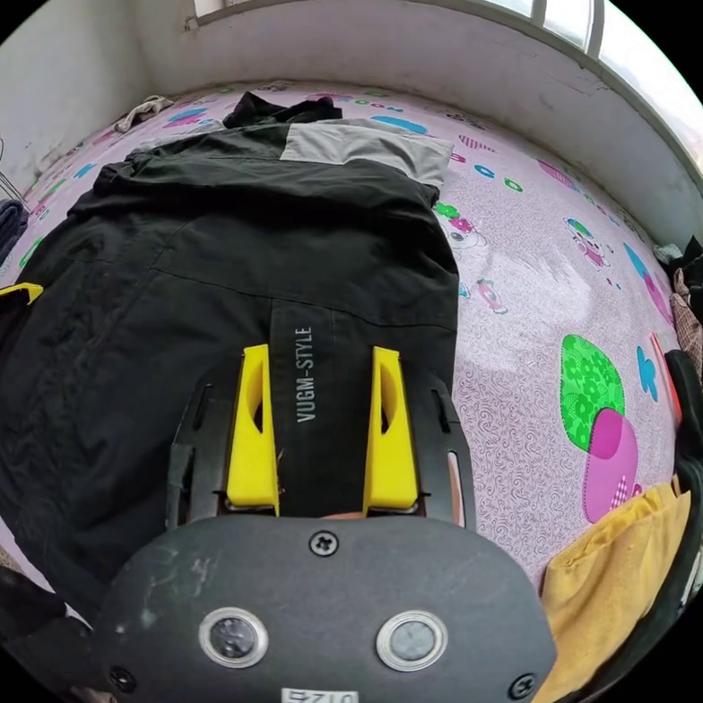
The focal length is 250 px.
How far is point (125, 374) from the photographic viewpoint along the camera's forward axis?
18.7 cm

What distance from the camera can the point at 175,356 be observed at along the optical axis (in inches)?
7.89

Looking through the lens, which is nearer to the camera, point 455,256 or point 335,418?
point 335,418

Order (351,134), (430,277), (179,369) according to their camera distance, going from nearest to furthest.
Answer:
(179,369) → (430,277) → (351,134)

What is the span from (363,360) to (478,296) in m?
0.192

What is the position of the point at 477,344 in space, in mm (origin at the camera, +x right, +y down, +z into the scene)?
(146, -7, 275)

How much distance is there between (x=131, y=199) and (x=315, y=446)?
523 millimetres

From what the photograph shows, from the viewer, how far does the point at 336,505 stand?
0.177m

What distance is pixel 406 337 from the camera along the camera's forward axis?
0.232m

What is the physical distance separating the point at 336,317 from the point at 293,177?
0.240 meters

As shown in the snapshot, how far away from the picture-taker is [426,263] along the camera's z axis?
0.279 m

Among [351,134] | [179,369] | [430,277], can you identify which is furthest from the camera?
[351,134]

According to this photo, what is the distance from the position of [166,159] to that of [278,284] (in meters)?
0.464

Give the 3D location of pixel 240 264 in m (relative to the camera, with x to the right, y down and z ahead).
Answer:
(-0.124, -0.100, 0.258)

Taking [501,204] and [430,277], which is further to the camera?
[501,204]

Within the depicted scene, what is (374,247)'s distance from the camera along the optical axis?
285 millimetres

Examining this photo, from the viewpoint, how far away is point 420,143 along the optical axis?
0.383m

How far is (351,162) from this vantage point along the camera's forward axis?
34.3 centimetres

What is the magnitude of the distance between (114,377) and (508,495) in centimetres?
42.6

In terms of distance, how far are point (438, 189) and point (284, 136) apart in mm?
307

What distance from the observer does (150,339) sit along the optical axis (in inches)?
8.07

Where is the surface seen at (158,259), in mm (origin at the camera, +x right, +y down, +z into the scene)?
(-248, -121, 252)
